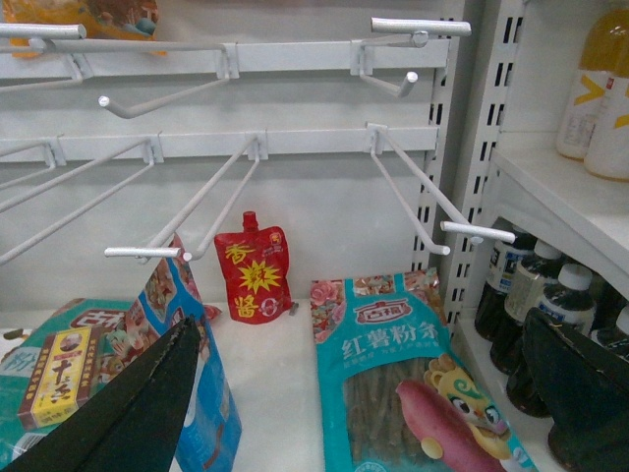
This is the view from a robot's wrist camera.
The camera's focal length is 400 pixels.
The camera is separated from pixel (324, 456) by 38.9 cm.
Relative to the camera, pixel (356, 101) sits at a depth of 49.0 cm.
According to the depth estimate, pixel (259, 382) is 49.5 cm from the camera.
